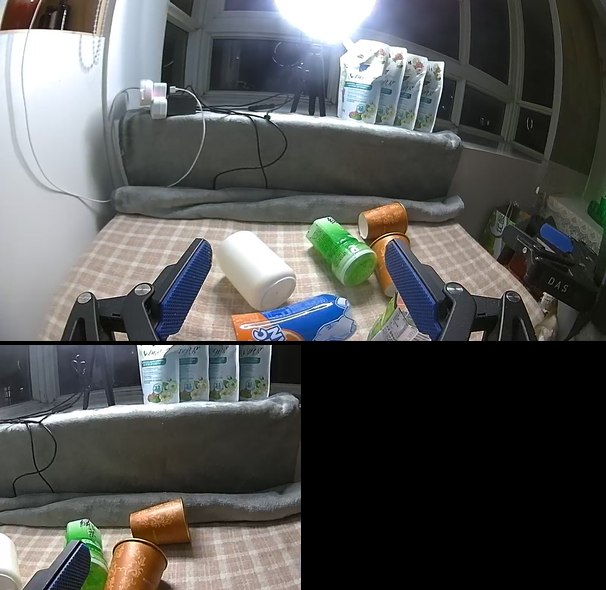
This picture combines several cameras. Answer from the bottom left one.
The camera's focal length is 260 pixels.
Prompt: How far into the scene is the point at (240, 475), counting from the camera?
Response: 46.0 cm

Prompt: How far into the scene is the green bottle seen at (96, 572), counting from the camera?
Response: 29.3 cm

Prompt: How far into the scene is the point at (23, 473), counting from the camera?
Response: 50.1 cm

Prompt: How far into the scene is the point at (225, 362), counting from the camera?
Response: 50.7 cm

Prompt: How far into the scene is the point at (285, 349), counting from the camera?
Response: 105.1 cm

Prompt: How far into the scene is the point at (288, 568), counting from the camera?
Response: 29.8 cm

